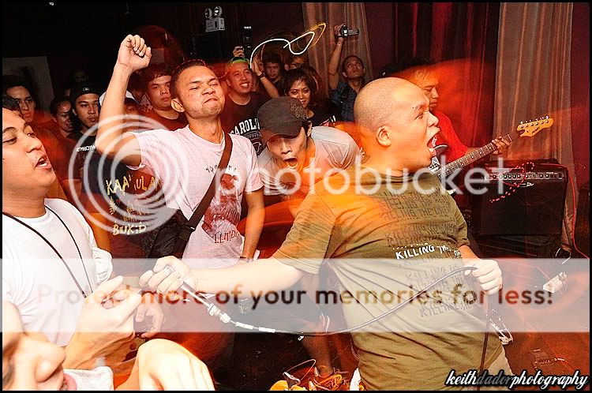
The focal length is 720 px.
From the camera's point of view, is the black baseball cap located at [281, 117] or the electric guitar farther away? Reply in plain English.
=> The electric guitar, it's more distant.
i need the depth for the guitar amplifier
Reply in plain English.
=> Its depth is about 3.88 m.
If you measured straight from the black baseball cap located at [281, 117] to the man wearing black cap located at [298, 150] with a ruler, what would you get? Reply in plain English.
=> approx 0.17 m
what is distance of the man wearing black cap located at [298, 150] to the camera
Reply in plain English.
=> About 3.26 m.
